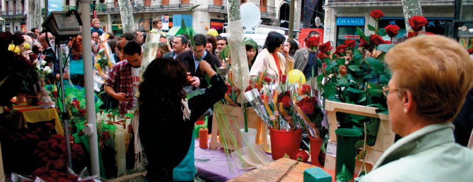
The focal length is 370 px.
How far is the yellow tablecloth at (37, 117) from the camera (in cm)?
285.2
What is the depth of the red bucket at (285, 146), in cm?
269.7
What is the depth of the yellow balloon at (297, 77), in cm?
341.8
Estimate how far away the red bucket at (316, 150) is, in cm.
252.0
